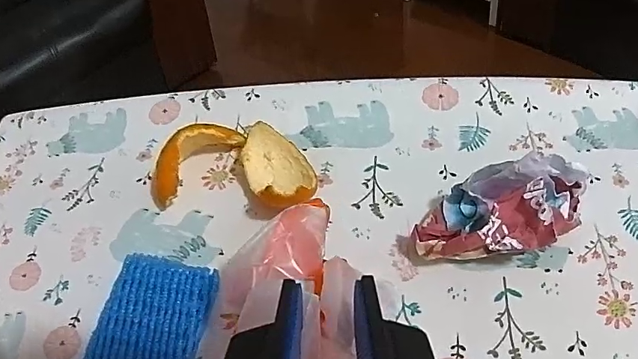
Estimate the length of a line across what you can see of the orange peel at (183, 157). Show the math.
Real span ~ 5.3 cm
Edge pixels: (151, 183), (225, 126)
Span in the image = sqrt((225 - 151)**2 + (183 - 126)**2) = 93 px
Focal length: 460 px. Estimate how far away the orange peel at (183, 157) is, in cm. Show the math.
Depth = focal length * real span / span in the image = 460 * 5.3 / 93 = 26.2 cm
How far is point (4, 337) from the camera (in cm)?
18.9
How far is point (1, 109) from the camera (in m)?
0.84
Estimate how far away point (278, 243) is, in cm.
15.7
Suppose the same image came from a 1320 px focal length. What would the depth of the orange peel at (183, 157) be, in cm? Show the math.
Depth = focal length * real span / span in the image = 1320 * 5.3 / 93 = 75.2 cm
